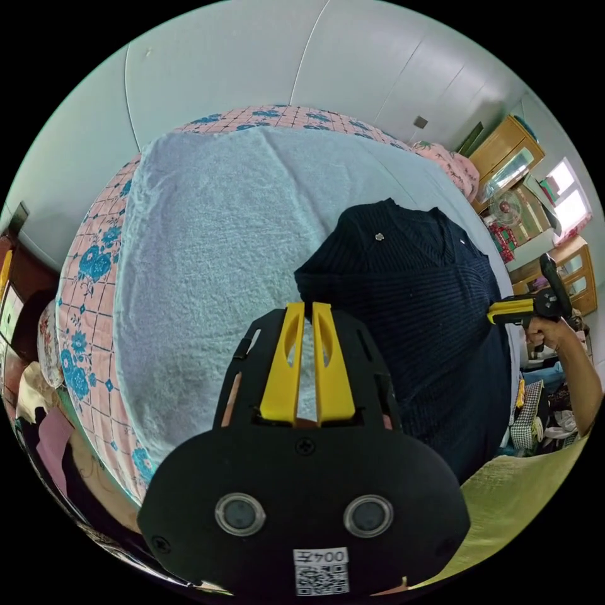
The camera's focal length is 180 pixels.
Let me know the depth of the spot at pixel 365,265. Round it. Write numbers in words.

Twenty-two centimetres

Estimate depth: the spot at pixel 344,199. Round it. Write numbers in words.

Twenty-six centimetres

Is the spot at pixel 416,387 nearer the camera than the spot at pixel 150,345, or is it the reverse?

The spot at pixel 150,345

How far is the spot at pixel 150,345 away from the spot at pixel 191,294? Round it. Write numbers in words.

Seven centimetres

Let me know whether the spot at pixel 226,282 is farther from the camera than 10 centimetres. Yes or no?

Yes

